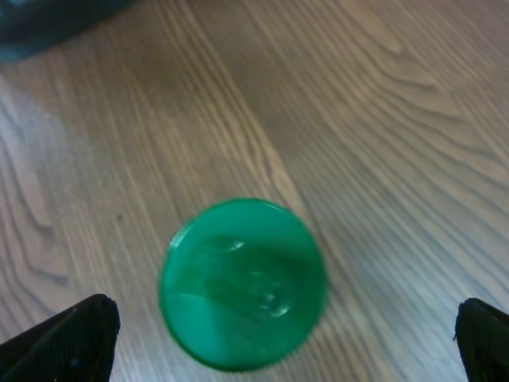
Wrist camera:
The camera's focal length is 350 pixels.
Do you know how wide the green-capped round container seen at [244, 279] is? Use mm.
64 millimeters

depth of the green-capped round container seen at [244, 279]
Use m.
Somewhere near 0.131 meters.

